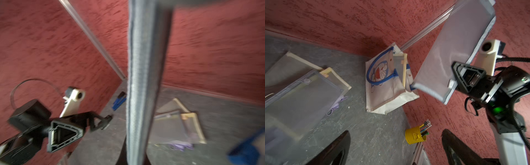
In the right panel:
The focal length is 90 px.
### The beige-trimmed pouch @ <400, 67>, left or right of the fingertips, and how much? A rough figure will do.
2 cm to the right.

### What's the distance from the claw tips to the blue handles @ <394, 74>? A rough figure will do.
31 cm.

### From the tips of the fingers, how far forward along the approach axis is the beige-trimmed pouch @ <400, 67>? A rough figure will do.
43 cm.

